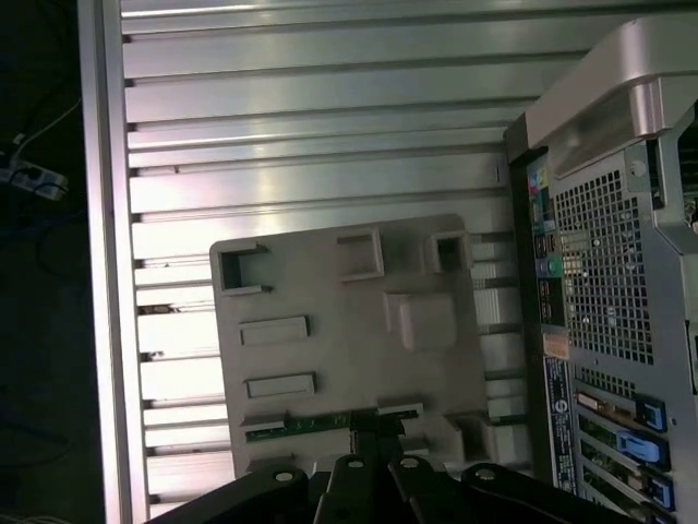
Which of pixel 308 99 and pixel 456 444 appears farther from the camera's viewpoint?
pixel 308 99

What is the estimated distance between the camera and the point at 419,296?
0.232 m

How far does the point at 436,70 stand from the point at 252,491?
37.4 cm

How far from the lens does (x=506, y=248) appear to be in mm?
374

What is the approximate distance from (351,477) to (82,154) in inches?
52.45

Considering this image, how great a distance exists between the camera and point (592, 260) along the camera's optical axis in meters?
0.278

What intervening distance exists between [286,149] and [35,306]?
1.103 meters

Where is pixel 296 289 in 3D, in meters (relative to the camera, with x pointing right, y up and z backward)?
(-0.042, -0.018, -0.360)

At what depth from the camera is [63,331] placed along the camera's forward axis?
1.132 meters

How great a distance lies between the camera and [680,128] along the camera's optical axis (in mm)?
223

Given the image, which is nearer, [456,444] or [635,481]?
[635,481]

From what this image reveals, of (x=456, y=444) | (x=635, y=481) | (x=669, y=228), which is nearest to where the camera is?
(x=669, y=228)

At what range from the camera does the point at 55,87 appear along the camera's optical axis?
3.862ft

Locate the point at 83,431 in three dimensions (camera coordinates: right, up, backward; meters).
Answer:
(-0.695, -0.430, -1.126)

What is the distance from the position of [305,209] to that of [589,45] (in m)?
0.291

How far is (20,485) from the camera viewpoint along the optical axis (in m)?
1.123

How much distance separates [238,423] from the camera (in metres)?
0.355

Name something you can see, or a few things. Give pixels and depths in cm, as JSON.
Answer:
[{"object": "perforated grille", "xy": [610, 263], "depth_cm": 26.1}, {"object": "grey fixture tray", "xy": [328, 360], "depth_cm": 35.8}, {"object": "ribbed aluminium table", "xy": [305, 142], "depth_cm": 37.5}]
